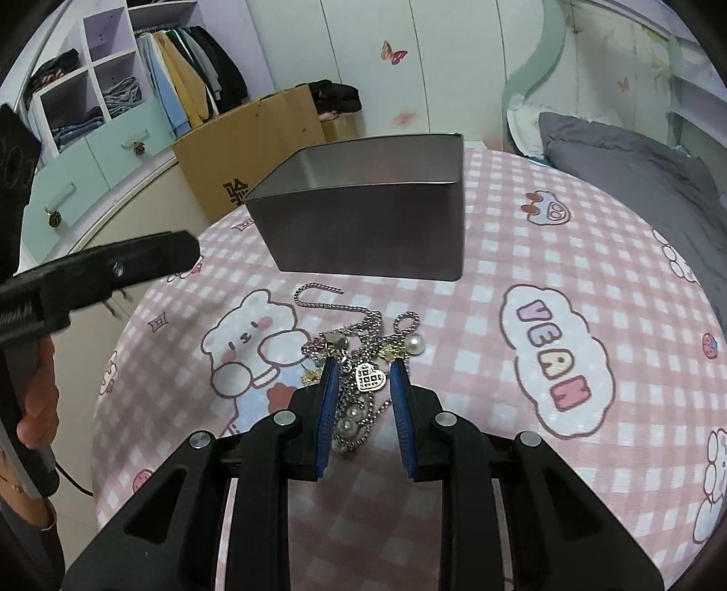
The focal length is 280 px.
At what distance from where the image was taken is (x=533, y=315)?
0.138 m

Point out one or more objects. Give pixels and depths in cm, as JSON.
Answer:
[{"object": "tabletop", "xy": [591, 237], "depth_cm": 16.7}, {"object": "heart charm", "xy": [370, 376], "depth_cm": 13.8}, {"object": "grey tin", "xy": [368, 227], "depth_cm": 15.9}]

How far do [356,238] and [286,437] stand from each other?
0.412 feet

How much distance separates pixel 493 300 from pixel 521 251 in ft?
0.174

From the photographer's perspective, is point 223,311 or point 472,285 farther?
point 223,311

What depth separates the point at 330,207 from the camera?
0.509 ft

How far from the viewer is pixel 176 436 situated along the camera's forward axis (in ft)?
0.426

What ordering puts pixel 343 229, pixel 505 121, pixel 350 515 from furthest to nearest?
pixel 505 121 > pixel 343 229 > pixel 350 515

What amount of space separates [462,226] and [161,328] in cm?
25.1

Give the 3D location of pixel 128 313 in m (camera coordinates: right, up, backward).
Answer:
(-0.729, -0.054, -0.652)

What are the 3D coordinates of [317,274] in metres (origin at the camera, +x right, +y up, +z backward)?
(-0.032, 0.016, -0.203)

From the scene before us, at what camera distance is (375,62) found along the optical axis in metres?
0.961

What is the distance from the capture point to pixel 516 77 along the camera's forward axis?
832mm

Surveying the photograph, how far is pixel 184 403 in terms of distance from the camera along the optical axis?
14.7 cm

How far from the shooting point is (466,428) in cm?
7.0

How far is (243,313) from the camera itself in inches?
7.56

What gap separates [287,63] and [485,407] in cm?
154.4

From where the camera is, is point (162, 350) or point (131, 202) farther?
point (131, 202)
